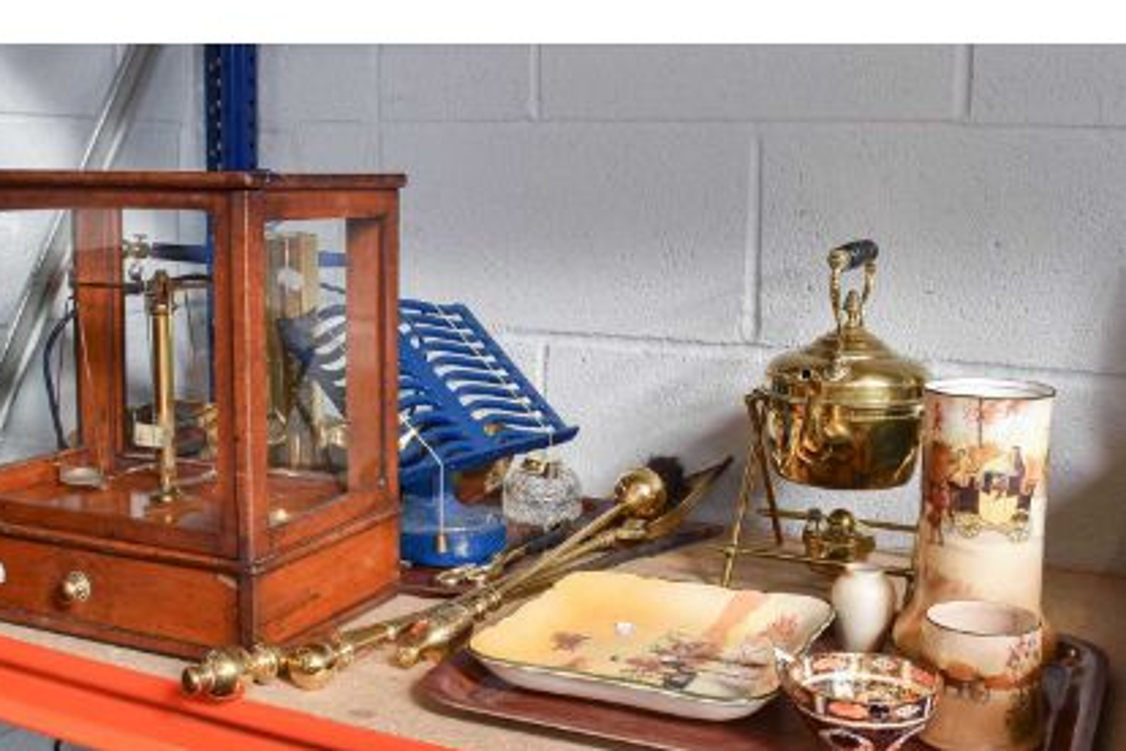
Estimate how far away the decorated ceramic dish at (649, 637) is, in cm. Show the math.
Edges: (467, 644), (779, 680)
Physical size ≈ 21.8 cm
Size in pixels = √((779 - 467)² + (680 - 644)²) = 314 px
Focal length ≈ 1460 px
Distance from the camera = focal length × physical size / size in pixels = 1460 × 21.8 / 314 = 101.4 cm
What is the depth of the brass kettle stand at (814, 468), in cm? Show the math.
Edges: (729, 529), (916, 528)
Physical size ≈ 16.1 cm
Size in pixels = √((916 - 729)² + (529 - 528)²) = 187 px
Distance from the camera = focal length × physical size / size in pixels = 1460 × 16.1 / 187 = 125.7 cm
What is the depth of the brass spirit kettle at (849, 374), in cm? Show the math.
Edges: (841, 243), (841, 491)
Physical size ≈ 19.2 cm
Size in pixels = 491 - 243 = 248 px
Distance from the camera = focal length × physical size / size in pixels = 1460 × 19.2 / 248 = 113.0 cm
